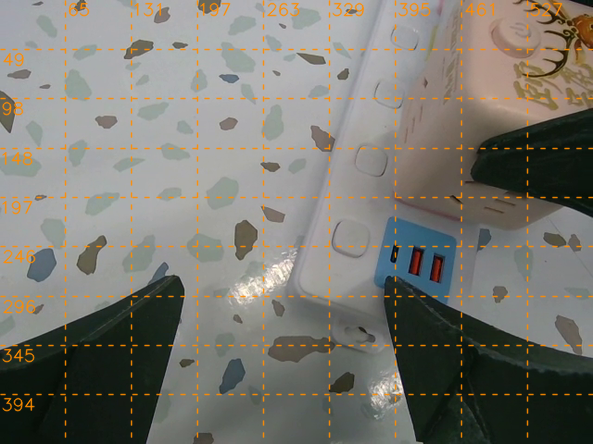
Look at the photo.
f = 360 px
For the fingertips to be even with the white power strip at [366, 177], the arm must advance 2 in.
